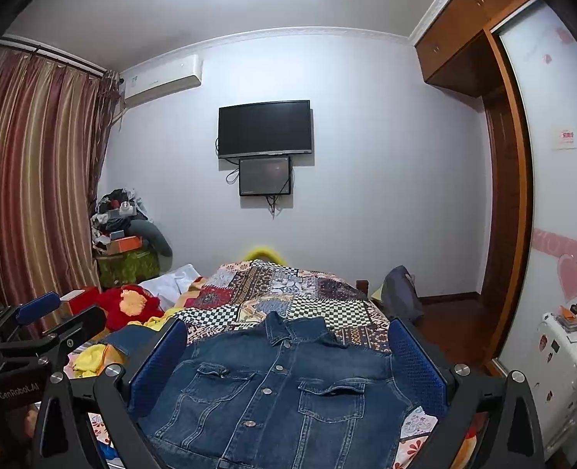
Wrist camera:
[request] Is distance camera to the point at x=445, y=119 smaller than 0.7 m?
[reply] No.
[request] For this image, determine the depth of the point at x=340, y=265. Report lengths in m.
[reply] 1.86
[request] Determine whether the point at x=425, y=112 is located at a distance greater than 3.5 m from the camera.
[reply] No.
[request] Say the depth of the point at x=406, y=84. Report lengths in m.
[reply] 1.59
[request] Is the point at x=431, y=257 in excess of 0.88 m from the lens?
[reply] Yes.
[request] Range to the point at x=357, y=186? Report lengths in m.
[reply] 1.76
